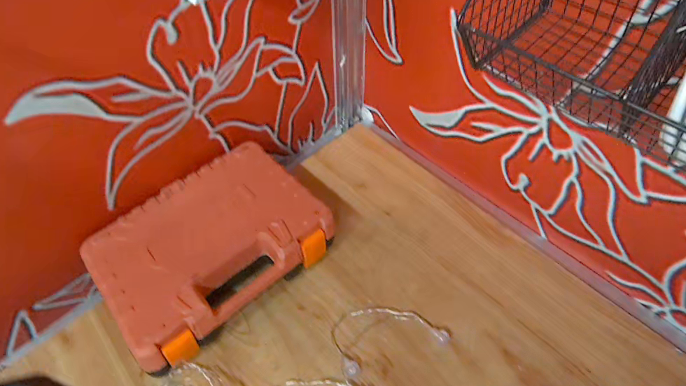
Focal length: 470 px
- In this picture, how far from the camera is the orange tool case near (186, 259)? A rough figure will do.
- 0.55 metres.
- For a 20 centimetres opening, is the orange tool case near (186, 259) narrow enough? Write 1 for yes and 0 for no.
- 0
